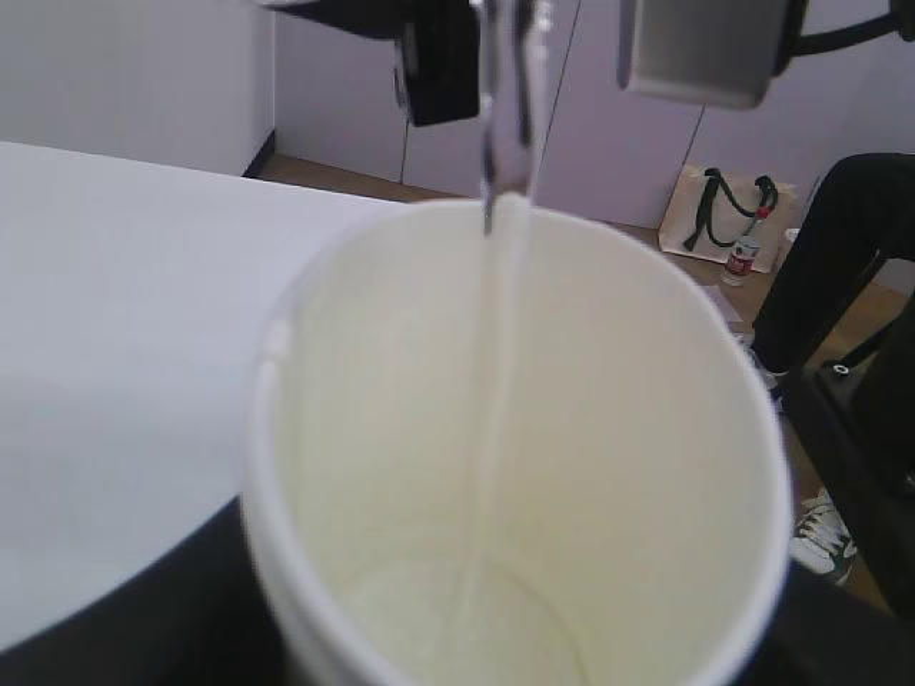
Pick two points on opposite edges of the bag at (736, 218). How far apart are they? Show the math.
True span ≈ 33.4 cm
Endpoints: (669, 204), (785, 228)
Span in the image = √((785 − 669)² + (228 − 204)²) = 118 px
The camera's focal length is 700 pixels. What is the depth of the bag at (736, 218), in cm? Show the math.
Distance from the camera = focal length × true span ÷ span in the image = 700 × 33.4 ÷ 118 = 198.1 cm
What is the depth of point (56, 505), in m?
0.26
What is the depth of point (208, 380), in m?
0.32
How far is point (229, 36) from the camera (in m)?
1.48
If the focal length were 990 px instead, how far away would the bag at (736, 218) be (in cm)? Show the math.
Distance from the camera = focal length × true span ÷ span in the image = 990 × 33.4 ÷ 118 = 280.2 cm
